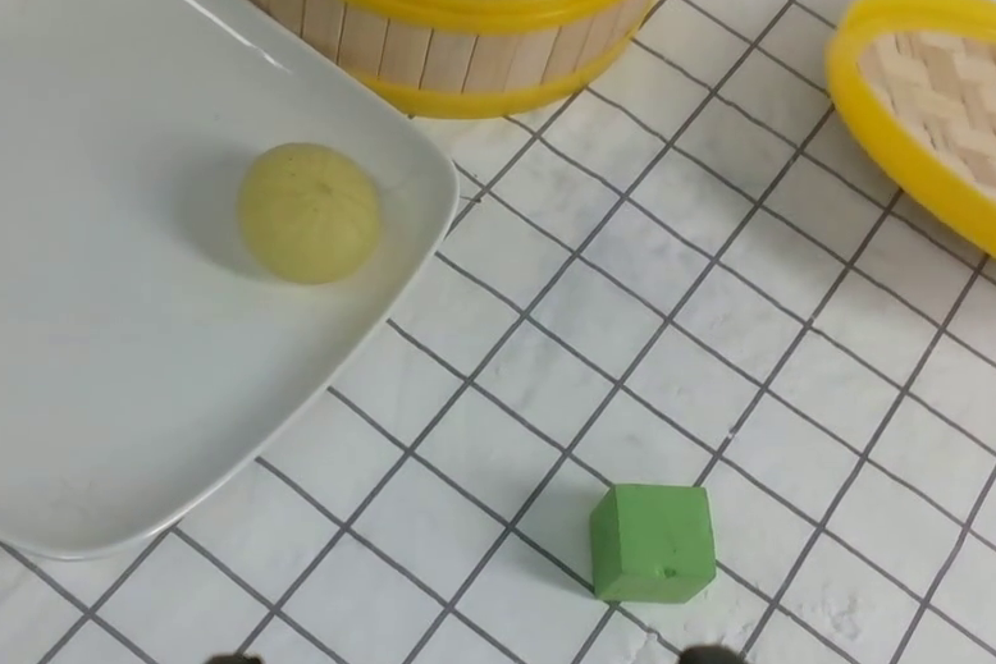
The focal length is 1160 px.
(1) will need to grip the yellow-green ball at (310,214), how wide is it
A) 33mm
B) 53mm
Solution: B
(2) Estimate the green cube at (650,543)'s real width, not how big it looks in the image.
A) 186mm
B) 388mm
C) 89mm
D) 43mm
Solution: D
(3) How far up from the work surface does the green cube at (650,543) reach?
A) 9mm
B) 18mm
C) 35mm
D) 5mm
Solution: C
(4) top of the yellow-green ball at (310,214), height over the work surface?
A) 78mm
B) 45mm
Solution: B
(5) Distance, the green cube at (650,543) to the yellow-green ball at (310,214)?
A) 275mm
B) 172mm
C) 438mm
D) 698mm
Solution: B
